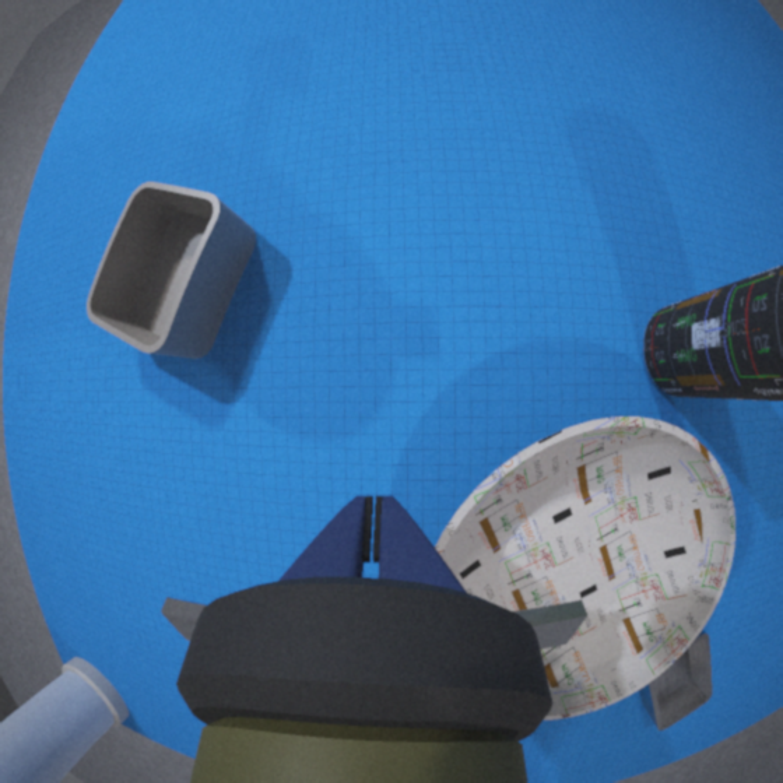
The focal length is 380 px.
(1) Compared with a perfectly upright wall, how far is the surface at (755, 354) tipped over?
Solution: 0°
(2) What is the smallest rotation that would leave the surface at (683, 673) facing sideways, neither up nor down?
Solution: 88°
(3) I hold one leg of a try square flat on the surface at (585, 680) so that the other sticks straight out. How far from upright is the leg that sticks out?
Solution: 47°
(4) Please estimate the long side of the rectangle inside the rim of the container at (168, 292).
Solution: 8 cm
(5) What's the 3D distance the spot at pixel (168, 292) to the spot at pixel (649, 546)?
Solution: 33 cm
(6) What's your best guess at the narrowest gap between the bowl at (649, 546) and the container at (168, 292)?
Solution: 16 cm
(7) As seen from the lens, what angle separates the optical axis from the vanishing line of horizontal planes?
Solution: 84°
